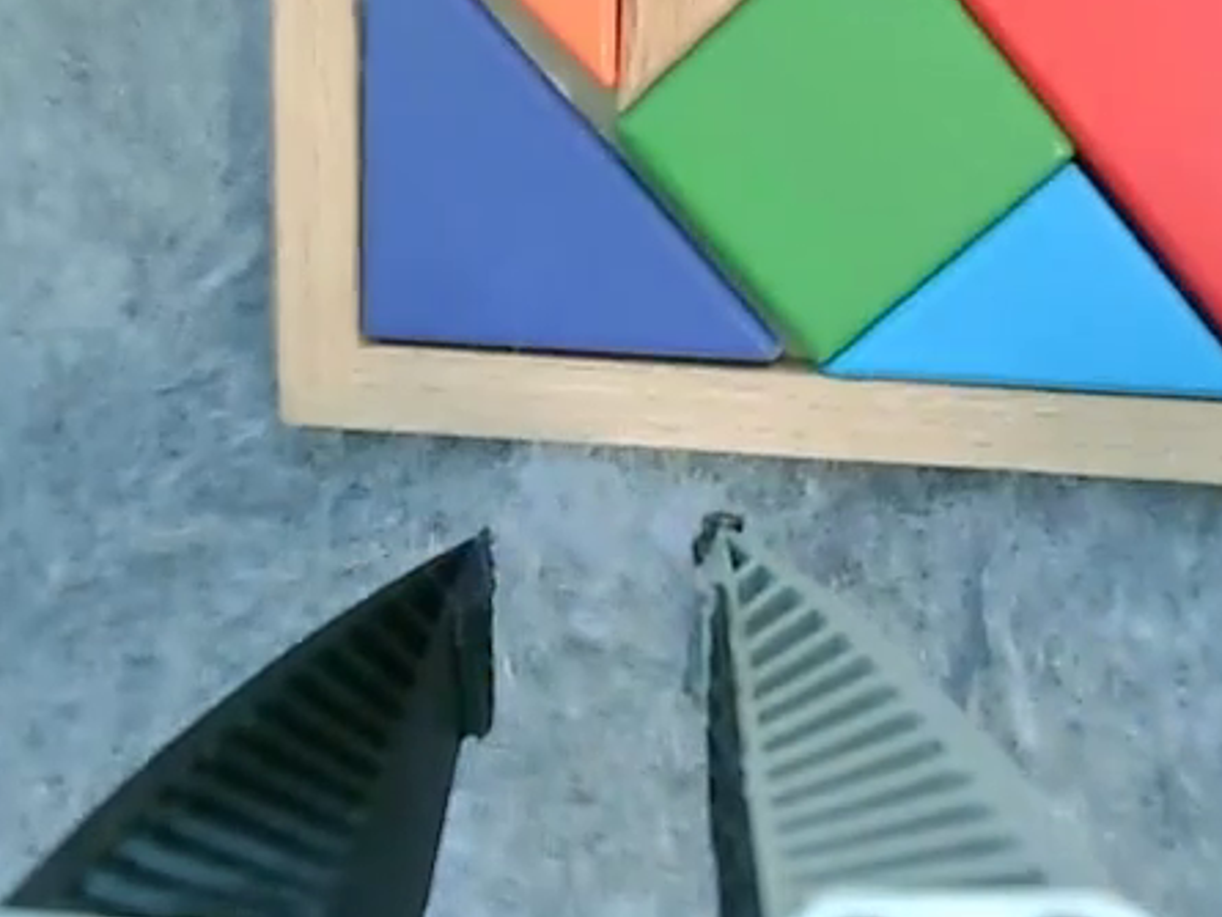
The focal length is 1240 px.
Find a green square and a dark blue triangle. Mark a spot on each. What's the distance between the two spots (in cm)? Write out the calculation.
Green square: at (838, 122), depth ≈ 13.1 cm
Dark blue triangle: at (495, 215), depth ≈ 13.7 cm
Offset in the image plane ≈ 3.8 cm
Depth offset = 13.7 − 13.1 = 0.6 cm
Straight-line distance = √(offset in the image plane² + depth offset²) = √(3.8² + 0.6²) = 3.8 cm
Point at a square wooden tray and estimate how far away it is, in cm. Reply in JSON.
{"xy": [789, 413], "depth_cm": 14.1}
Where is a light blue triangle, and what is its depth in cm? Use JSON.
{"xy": [1047, 306], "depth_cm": 13.5}
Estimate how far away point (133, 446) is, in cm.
15.7
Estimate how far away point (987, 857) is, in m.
0.082
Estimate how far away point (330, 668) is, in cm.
10.6
